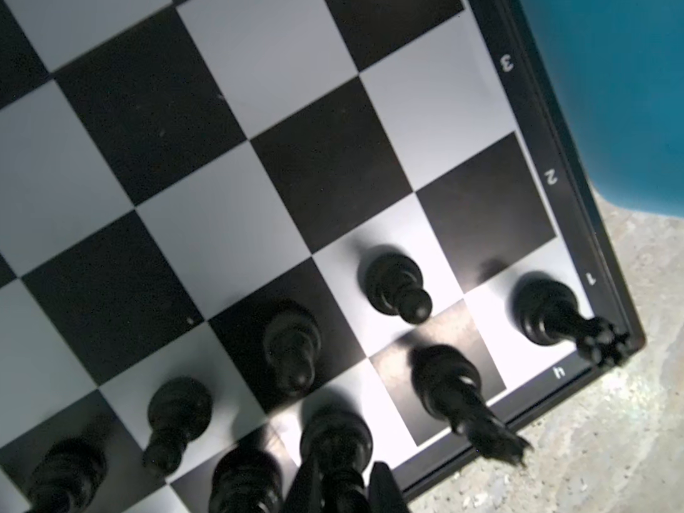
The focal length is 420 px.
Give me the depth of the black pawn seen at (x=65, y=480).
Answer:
about 4.1 inches
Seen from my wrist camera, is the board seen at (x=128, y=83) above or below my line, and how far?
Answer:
2.9 inches up
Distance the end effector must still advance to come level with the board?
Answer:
about 1.7 inches
